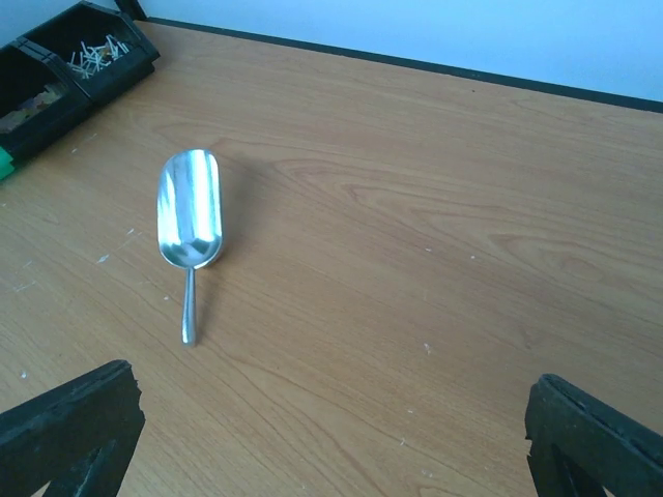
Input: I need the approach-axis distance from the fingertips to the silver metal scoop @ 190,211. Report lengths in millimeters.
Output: 271mm
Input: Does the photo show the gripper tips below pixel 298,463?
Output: no
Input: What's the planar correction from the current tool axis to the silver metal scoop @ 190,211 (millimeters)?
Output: left 135mm and down 58mm
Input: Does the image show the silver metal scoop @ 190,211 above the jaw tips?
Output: yes
